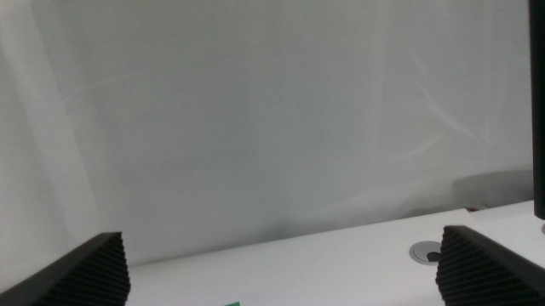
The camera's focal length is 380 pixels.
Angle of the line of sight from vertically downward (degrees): 71
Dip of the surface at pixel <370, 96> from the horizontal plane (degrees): 87
